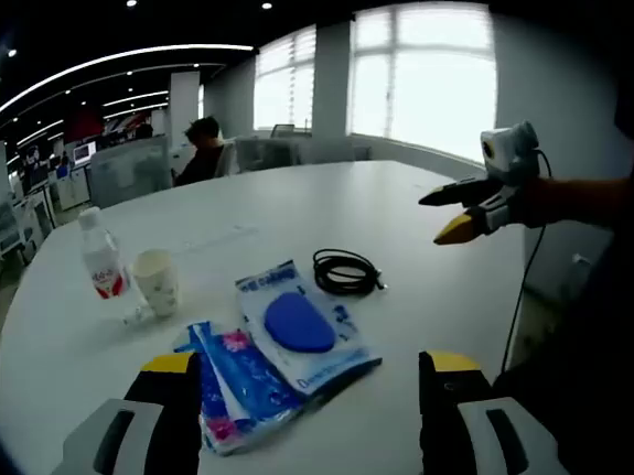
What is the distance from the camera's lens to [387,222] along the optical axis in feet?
2.052

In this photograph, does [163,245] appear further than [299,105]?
No

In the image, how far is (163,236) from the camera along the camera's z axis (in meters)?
0.508

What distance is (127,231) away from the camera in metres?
0.525

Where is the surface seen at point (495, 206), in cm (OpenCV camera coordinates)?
(19.6, -3.6, 20.2)

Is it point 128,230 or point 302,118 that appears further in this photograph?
point 302,118

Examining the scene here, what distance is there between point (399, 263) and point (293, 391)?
0.325 meters

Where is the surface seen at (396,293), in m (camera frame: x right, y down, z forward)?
(0.131, 0.093, 0.367)

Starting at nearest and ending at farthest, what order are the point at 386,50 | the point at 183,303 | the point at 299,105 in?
the point at 183,303
the point at 386,50
the point at 299,105

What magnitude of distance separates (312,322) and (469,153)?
228.8 centimetres

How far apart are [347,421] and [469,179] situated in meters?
0.354

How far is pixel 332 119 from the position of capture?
3.027 m

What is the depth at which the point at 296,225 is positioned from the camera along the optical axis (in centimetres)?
58.1

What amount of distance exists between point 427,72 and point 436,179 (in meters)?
1.582

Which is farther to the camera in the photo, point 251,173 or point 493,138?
point 251,173

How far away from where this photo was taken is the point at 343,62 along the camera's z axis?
2.537m

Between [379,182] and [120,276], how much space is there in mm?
998

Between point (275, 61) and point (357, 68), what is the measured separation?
2.103 meters

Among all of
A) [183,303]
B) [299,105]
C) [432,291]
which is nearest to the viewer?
[183,303]

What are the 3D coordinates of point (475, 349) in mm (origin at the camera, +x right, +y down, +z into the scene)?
(227, 159, 250)

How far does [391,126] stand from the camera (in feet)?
7.884

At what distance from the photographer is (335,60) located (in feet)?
8.567

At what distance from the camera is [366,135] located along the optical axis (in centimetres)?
271.5
